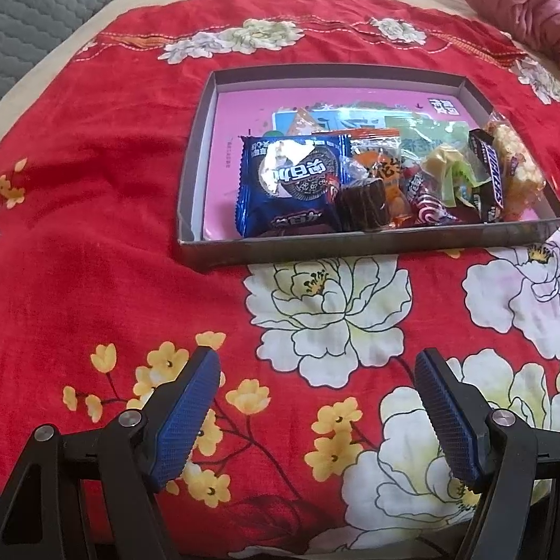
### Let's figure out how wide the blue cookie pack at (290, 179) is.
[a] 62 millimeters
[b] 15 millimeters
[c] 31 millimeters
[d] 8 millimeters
[a]

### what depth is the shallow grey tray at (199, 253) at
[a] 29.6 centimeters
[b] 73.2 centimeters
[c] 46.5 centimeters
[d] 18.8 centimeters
[d]

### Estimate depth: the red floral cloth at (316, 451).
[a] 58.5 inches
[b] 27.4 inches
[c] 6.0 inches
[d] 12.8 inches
[c]

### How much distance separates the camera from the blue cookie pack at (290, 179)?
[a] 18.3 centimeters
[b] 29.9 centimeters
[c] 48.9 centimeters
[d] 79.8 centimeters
[a]

